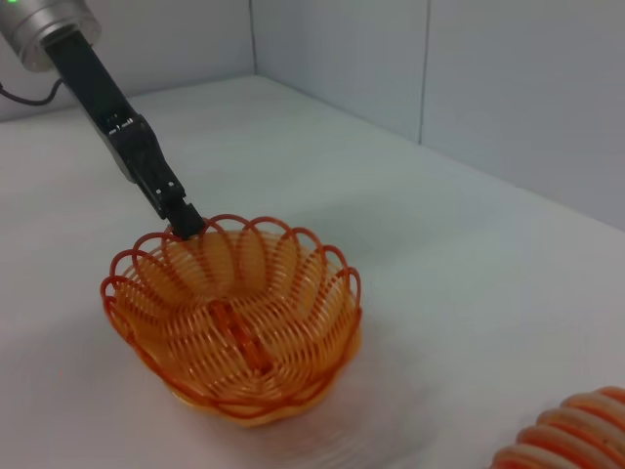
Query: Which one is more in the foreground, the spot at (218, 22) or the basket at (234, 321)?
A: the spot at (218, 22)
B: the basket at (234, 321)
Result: B
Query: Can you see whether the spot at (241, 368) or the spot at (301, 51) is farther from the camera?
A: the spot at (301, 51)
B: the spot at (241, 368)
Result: A
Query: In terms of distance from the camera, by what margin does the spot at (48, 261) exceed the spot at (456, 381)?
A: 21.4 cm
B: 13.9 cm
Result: B
